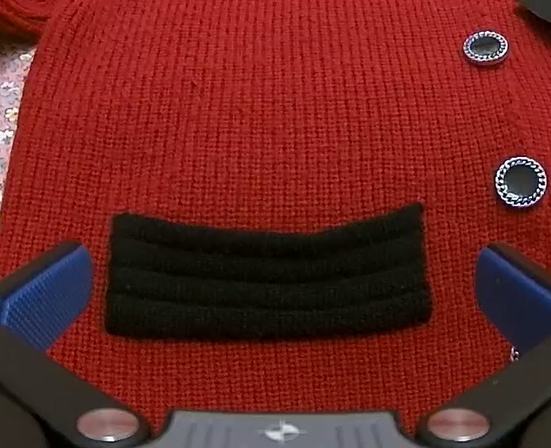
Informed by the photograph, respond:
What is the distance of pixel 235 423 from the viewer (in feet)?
0.218

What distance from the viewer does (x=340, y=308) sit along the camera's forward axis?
21.5 cm

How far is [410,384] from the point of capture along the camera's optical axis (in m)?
0.209

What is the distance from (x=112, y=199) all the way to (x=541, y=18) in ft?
0.734

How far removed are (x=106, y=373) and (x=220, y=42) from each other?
0.152m

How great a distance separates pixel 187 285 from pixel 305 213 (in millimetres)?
51

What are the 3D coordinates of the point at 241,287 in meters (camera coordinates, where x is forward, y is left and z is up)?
(0.215, 0.012, -0.023)

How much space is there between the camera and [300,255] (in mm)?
217

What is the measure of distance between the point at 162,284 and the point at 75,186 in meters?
0.053

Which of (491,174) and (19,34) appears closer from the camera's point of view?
(491,174)

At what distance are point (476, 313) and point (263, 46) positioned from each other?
14.8 cm

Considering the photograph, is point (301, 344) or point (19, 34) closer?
point (301, 344)

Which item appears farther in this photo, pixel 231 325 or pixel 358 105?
pixel 358 105

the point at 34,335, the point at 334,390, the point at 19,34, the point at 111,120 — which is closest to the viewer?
the point at 34,335

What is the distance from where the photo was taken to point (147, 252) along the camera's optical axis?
0.216 meters

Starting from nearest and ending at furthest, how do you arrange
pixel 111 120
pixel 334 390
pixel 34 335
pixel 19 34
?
pixel 34 335, pixel 334 390, pixel 111 120, pixel 19 34

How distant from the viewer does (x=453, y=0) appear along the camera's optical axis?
0.274 m

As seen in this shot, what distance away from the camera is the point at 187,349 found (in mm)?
213

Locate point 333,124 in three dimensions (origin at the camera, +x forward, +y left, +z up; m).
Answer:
(0.237, -0.023, 0.040)

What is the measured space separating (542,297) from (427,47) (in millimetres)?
181

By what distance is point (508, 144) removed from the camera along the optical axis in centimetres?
23.0

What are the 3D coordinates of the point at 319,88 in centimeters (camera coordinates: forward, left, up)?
(24.6, -1.8, 5.7)

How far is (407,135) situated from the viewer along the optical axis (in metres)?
0.235
